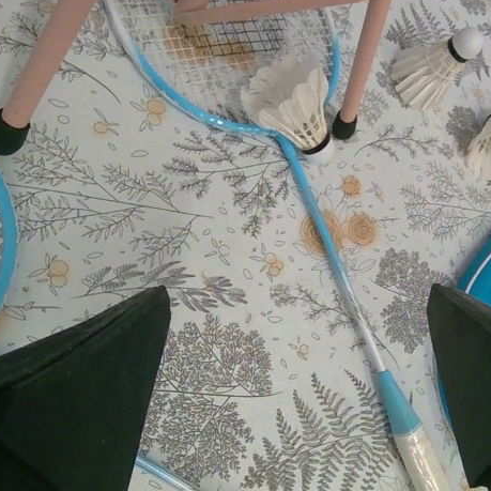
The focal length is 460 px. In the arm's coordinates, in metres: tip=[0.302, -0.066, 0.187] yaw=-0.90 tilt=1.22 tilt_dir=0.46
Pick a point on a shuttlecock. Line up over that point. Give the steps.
Shuttlecock: at (427, 67)
Going straight down, the gripper lands at: (166, 336)
Offset right in the image ~ 0.209 m
Offset up in the image ~ 0.252 m
Image right, in the arm's axes = (cos(yaw), sin(yaw)) = (cos(-0.90), sin(-0.90)) = (0.622, -0.783)
Image up, in the arm's axes = (-sin(yaw), cos(yaw)) = (0.783, 0.622)
Move = offset right * image right + offset up * image up = 0.209 * (0.622, -0.783) + 0.252 * (0.783, 0.622) = (0.327, -0.007) m
New position = tip + move = (0.302, -0.066) + (0.327, -0.007) = (0.629, -0.073) m
Length of the move = sqrt(0.327**2 + (-0.007)**2) = 0.327 m
Lined up before moving (within 0.02 m)? 0.327 >= 0.02, so no
